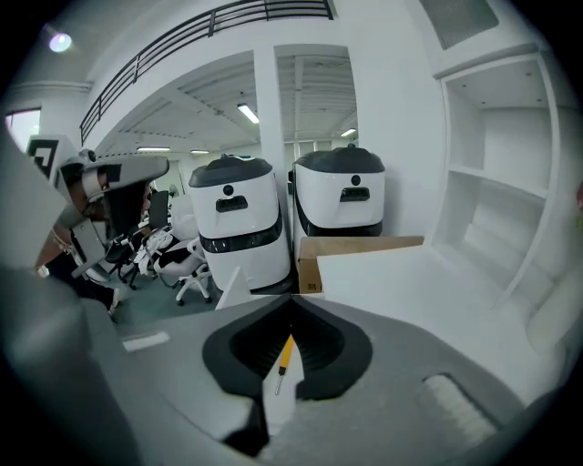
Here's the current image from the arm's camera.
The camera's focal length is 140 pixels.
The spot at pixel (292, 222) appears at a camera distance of 42 in.
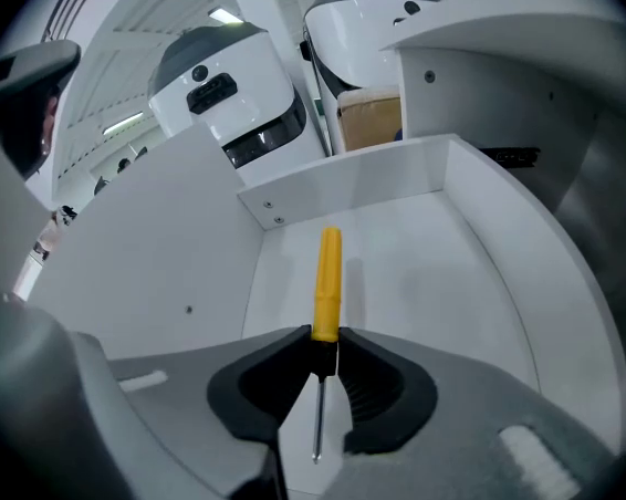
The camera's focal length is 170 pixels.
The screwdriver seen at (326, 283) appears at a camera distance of 4 in.
